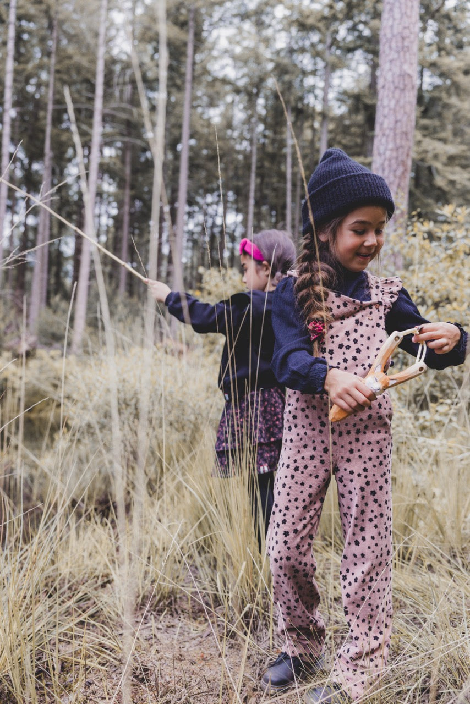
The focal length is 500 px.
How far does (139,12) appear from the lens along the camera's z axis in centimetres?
1302

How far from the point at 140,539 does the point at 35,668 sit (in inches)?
33.7

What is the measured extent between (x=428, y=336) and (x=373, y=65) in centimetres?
1687

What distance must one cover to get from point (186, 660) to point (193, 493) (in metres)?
0.61

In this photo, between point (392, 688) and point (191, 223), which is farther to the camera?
point (191, 223)

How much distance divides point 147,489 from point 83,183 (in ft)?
8.28

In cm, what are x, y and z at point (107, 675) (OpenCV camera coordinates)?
(-41, 103, 159)

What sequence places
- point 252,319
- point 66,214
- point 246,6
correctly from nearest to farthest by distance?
point 252,319 < point 246,6 < point 66,214

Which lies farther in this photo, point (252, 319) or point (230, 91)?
point (230, 91)

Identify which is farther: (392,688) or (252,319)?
(252,319)

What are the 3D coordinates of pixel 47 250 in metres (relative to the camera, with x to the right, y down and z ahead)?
(-6.63, -3.58, 17.61)

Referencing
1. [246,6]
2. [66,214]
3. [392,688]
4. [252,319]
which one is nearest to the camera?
[392,688]

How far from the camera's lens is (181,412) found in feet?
11.8

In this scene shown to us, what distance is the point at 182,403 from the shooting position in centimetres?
359

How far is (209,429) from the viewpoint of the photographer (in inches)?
118

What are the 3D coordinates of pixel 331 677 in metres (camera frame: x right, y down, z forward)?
(0.26, 0.89, 1.36)

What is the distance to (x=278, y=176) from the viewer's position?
74.5 ft

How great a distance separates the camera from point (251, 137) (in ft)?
66.3

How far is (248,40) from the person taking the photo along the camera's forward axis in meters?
17.3

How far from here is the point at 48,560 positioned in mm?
1689

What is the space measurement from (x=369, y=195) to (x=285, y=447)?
0.76 metres

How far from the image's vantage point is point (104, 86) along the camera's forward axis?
16031mm

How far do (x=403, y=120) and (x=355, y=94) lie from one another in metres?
12.1
